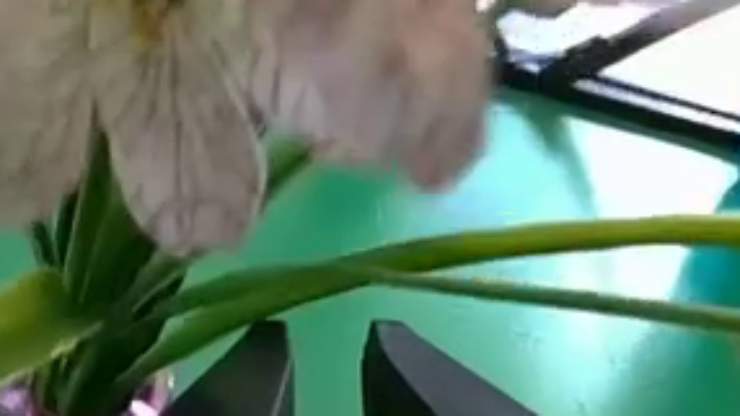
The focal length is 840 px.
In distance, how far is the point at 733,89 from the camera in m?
0.845

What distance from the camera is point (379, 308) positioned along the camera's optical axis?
0.418 m

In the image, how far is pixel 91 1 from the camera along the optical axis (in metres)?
0.075

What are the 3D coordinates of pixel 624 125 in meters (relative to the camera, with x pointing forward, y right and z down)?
(0.769, 0.215, -0.072)

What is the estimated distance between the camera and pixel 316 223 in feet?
1.538

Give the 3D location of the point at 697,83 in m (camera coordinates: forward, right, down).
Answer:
(0.848, 0.302, -0.117)

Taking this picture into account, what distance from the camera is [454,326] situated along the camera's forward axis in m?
0.423

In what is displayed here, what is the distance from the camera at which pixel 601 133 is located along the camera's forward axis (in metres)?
0.734

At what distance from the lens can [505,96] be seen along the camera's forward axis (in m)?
0.743

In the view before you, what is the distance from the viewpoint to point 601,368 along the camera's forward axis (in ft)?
1.422

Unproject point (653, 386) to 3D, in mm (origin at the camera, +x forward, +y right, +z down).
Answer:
(435, 135, 87)

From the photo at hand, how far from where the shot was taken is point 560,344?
440 mm
